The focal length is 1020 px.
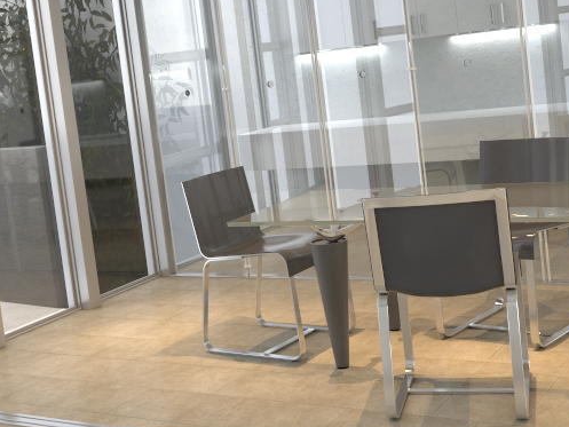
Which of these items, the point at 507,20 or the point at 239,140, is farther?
the point at 239,140

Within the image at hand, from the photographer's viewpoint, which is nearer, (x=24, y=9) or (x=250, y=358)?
(x=250, y=358)

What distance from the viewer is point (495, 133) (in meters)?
6.12

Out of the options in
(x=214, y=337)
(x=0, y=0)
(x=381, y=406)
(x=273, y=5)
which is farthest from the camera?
(x=273, y=5)

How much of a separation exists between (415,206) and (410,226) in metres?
0.08

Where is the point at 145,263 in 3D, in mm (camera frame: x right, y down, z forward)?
(-1011, 370, 7387)

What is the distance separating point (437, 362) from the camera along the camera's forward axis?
4.92 metres

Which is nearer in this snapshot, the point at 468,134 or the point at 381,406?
the point at 381,406

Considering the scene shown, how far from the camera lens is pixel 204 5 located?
6849 millimetres

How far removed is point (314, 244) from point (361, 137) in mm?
1843

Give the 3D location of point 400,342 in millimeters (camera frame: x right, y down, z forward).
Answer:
(576, 651, 5281)

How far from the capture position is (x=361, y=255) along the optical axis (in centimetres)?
670

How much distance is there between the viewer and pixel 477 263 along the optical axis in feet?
13.3

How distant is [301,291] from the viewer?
6.58 meters

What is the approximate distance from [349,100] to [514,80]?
1.03m

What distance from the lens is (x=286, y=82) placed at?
22.0ft

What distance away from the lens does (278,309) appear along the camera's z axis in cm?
618

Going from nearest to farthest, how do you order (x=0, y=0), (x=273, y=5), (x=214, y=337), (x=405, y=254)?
(x=405, y=254) < (x=214, y=337) < (x=0, y=0) < (x=273, y=5)

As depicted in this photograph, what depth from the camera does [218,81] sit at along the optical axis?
6.91 metres

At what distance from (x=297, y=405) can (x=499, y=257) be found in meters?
1.13

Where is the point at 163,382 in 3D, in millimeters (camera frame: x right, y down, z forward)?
(-597, 832, 4998)

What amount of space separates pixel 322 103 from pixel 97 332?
2055mm

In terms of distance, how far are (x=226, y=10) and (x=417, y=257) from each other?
3231 mm
